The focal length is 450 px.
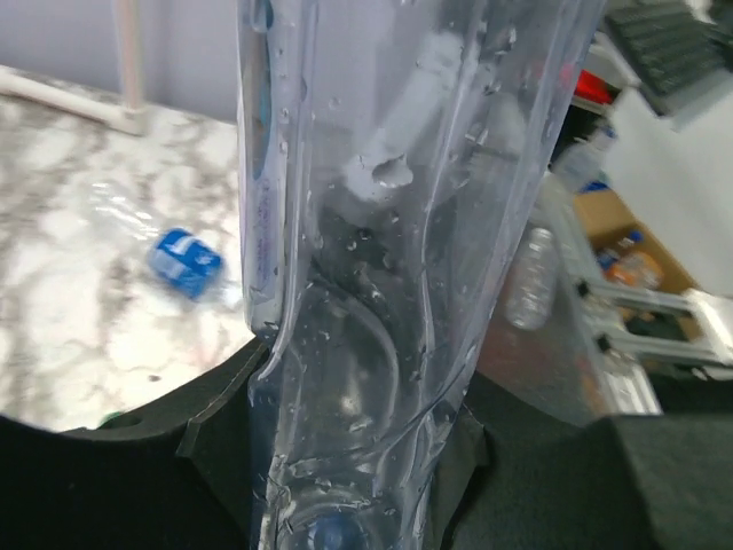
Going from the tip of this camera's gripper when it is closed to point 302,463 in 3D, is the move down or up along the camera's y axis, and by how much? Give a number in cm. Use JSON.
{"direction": "down", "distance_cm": 2.3}

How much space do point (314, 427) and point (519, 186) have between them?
0.215ft

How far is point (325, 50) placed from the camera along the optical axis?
0.068 metres

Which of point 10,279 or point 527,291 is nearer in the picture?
point 10,279

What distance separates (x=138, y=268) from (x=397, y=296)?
1.788 ft

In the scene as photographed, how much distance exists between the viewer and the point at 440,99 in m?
0.071

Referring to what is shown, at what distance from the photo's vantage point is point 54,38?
2.198 feet

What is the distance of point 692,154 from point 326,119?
184.6 cm

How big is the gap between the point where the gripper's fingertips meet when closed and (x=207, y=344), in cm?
42.4

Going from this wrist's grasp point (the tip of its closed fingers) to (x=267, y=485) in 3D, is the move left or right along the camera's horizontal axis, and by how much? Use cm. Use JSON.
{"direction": "left", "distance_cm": 1.8}

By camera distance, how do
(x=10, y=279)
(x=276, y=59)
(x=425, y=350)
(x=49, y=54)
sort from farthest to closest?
1. (x=49, y=54)
2. (x=10, y=279)
3. (x=425, y=350)
4. (x=276, y=59)

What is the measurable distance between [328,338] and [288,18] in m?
0.056

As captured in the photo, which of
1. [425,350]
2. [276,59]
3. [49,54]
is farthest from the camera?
[49,54]

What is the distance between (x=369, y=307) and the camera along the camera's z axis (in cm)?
8.8

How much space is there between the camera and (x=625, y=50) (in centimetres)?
52.2

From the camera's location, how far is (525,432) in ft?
0.219

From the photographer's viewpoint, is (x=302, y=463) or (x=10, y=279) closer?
(x=302, y=463)

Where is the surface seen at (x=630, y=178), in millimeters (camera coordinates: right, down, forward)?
(971, -382, 1660)

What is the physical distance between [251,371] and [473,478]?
5.6 cm

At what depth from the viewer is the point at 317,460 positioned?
102 millimetres

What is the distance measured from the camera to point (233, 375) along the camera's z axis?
10.1 cm

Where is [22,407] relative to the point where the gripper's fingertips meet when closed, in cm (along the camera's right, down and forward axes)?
(-32.7, 10.3, 27.7)

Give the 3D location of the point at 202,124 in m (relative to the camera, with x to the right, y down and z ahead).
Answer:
(-0.275, -0.255, 0.729)

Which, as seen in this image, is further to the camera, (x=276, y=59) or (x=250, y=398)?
(x=250, y=398)

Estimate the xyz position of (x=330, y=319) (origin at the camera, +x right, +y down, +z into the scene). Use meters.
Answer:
(-0.008, 0.008, 0.089)

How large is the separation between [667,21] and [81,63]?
857 mm

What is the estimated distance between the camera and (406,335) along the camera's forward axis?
0.295 ft
